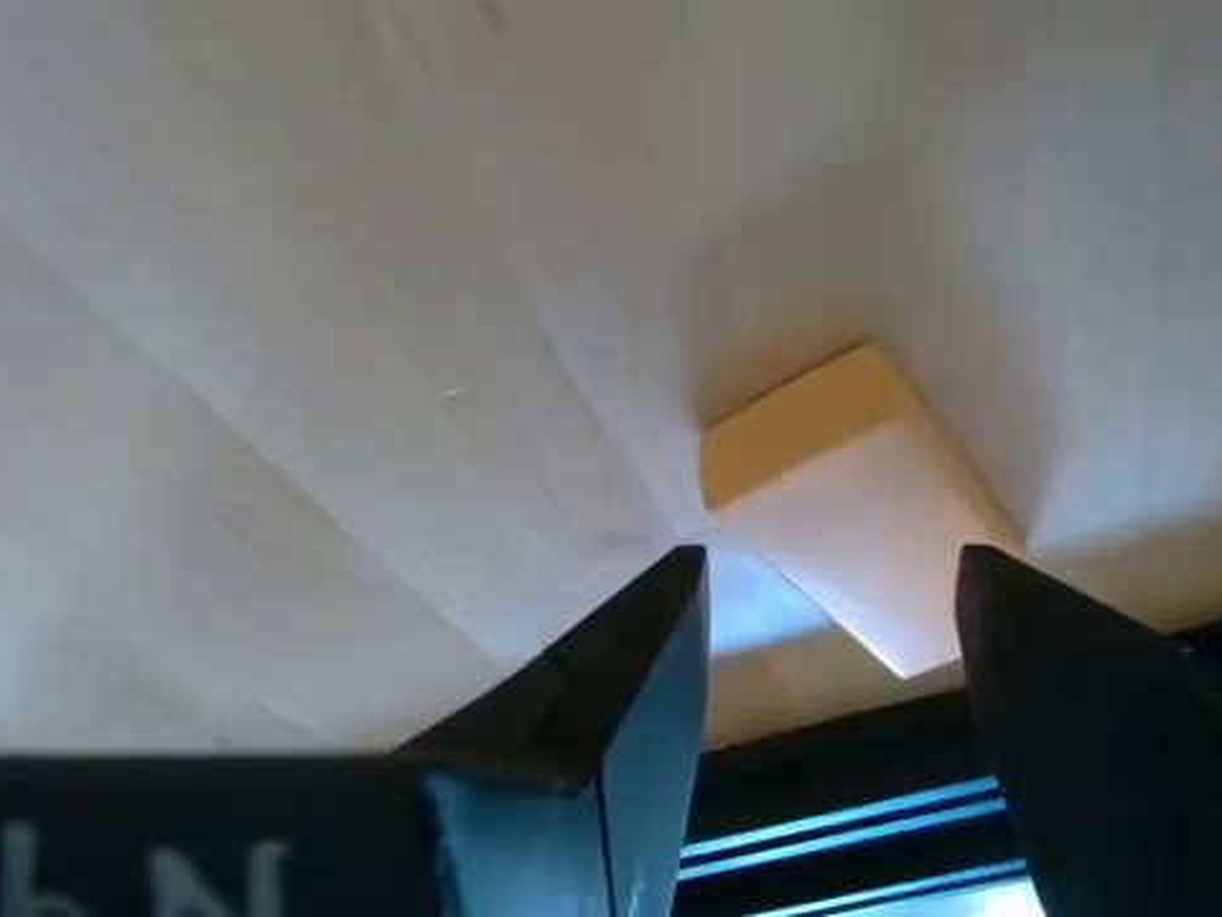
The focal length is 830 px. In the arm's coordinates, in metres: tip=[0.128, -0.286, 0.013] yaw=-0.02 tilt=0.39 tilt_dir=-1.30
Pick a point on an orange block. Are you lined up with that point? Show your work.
Orange block: at (823, 485)
Spot straight below the gripper: (802, 550)
Error right in the picture ≈ 0.002 m
Error up in the picture ≈ 0.011 m
Picture right, in the arm's axes = (cos(yaw), sin(yaw)) = (cos(-0.02), sin(-0.02)) = (1.000, -0.020)
Picture up, in the arm's axes = (-sin(yaw), cos(yaw)) = (0.020, 1.000)
Move = error right × picture right + error up × picture up = 0.002 × (1.000, -0.020) + 0.011 × (0.020, 1.000) = (0.002, 0.011) m
Target = tip + move = (0.128, -0.286) + (0.002, 0.011) = (0.130, -0.275) m
Length of the move = √(0.002² + 0.011²) = 0.011 m
Lined up (within 0.02 m)? 0.011 < 0.02, so yes
